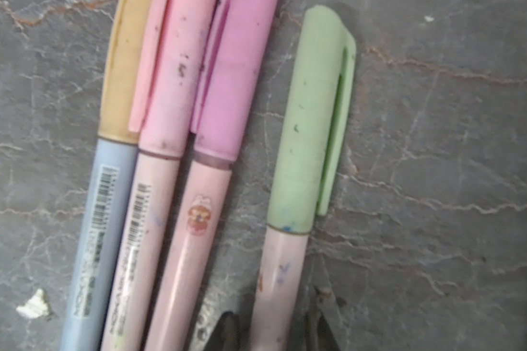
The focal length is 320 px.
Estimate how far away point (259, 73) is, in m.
0.102
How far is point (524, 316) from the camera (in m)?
0.092
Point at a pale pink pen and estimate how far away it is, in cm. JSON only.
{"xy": [181, 7], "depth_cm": 9.1}
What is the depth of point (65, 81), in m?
0.108
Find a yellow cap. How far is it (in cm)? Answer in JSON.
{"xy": [130, 17], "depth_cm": 9.3}
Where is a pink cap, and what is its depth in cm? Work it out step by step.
Position in the image: (242, 21)
Edges: (208, 42), (262, 56)
Apparent size = sqrt((262 - 208)^2 + (56 - 42)^2) = 56 px
True size: about 1.6 cm
Distance = focal length * true size / apparent size = 320 * 1.6 / 56 = 9.1 cm
